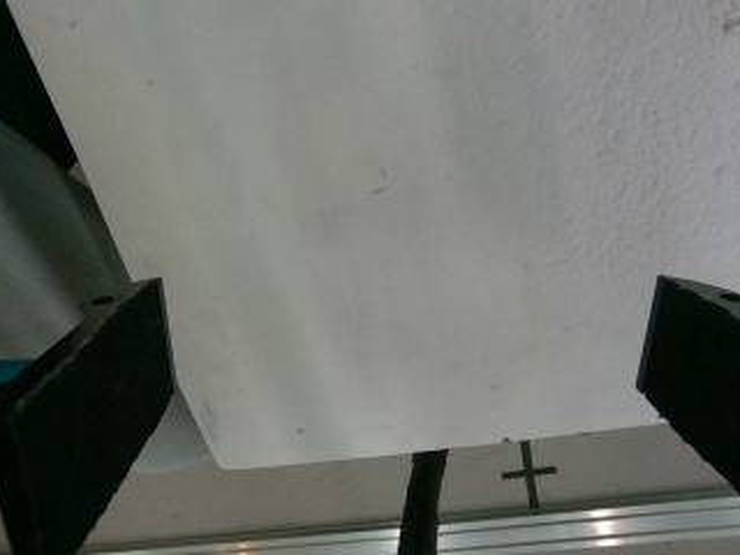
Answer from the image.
- How far back from the lens is point (93, 114), in inches? Use a full sentence.
- As far as I can tell, point (93, 114) is 6.2 inches from the camera.
- How far into the scene is point (301, 169), counting from the camera, in inches? Use a full sentence.
- The estimated depth of point (301, 169) from the camera is 6.2 inches.
- From the camera's point of view, is point (24, 308) or point (620, 389) farther away? Use a full sentence.
- Comparing how far point (620, 389) and point (24, 308) are from the camera, the farther is point (24, 308).
- depth from camera for point (604, 320)
[inches] Use a full sentence.
- In this image, the depth of point (604, 320) is roughly 6.5 inches.
- How far is point (322, 216) from me, looking through this camera, in inches? Tell me briefly.
- The image puts point (322, 216) at a depth of 6.4 inches.
